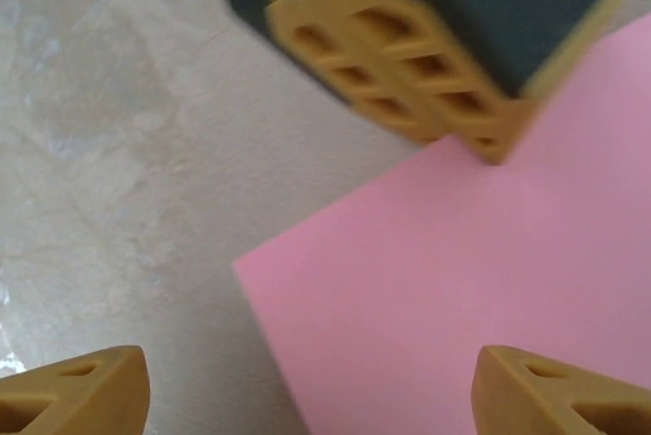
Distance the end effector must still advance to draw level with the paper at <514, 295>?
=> Roughly 1.1 inches ahead of the tips.
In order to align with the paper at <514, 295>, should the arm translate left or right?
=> I'm going with right.
